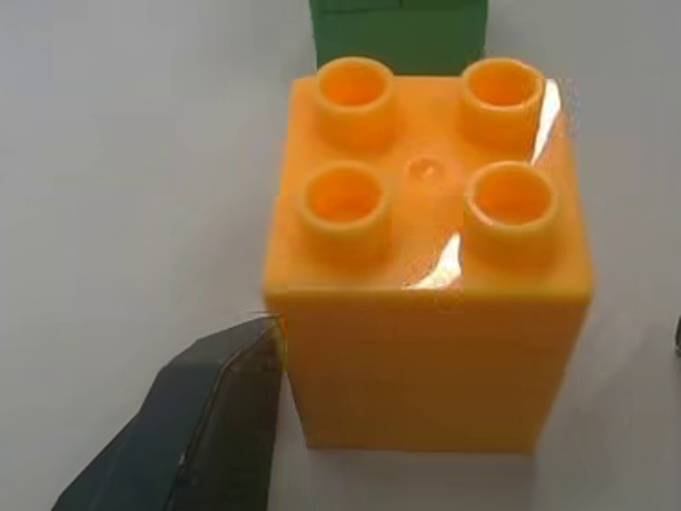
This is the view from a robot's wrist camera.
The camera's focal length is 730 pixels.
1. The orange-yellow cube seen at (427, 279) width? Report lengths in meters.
Approximately 0.033 meters
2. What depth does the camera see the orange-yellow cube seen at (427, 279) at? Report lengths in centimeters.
Approximately 7.3 centimeters
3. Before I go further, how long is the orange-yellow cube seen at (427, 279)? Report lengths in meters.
Approximately 0.048 meters
